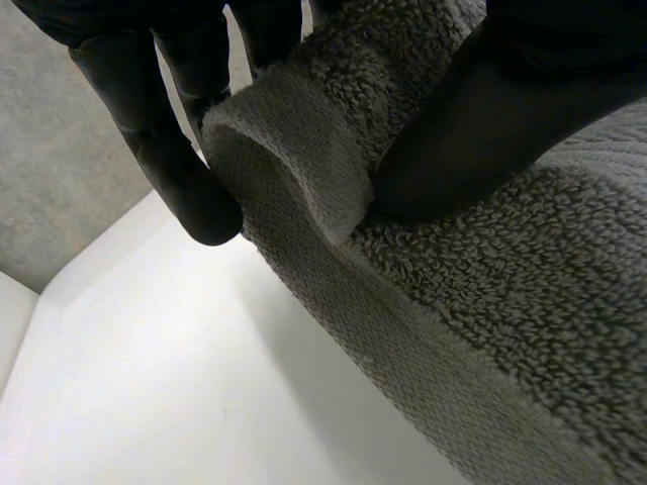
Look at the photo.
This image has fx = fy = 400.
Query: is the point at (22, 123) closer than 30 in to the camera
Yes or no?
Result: Yes.
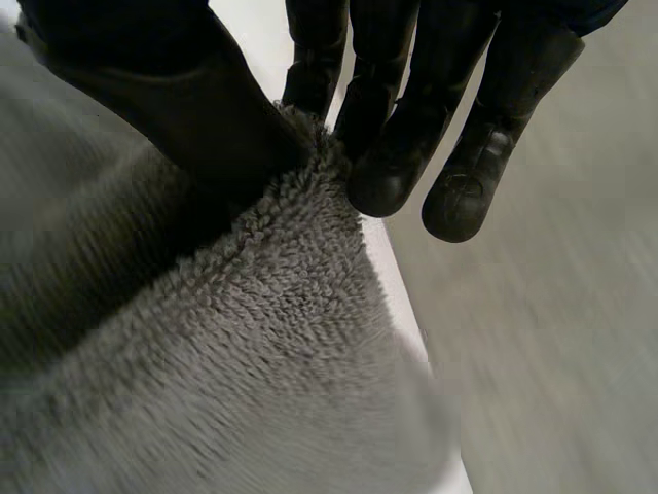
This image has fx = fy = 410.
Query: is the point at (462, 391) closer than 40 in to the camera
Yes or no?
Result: Yes.
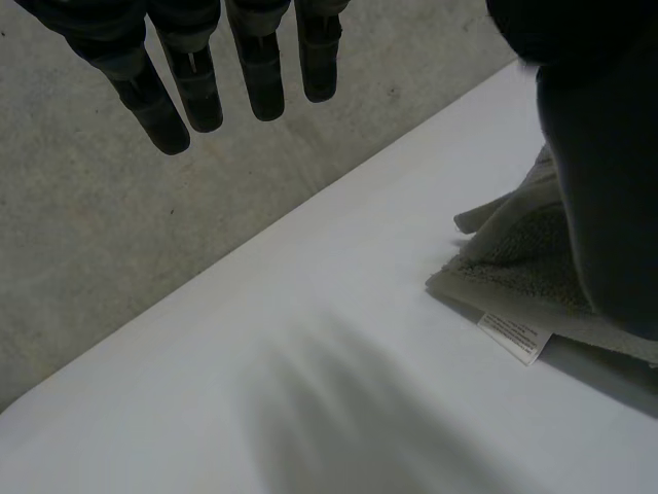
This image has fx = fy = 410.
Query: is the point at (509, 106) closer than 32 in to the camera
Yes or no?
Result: Yes.
